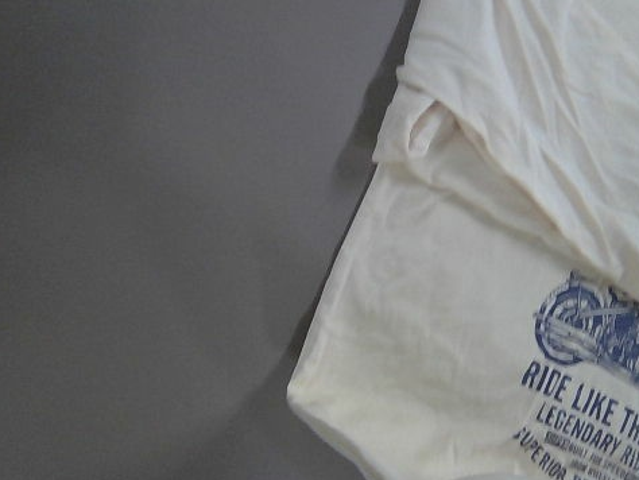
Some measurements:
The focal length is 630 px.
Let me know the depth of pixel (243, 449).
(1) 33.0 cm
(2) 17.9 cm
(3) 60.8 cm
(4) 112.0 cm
1
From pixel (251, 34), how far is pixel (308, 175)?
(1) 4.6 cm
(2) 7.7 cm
2
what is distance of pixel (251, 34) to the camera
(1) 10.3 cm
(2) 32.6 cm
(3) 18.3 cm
2
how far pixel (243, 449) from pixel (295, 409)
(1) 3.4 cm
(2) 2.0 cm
1
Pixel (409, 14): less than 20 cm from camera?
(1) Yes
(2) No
2
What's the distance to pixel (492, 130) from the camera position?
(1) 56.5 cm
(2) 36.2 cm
2
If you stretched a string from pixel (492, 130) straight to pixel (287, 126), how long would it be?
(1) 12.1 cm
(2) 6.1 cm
1
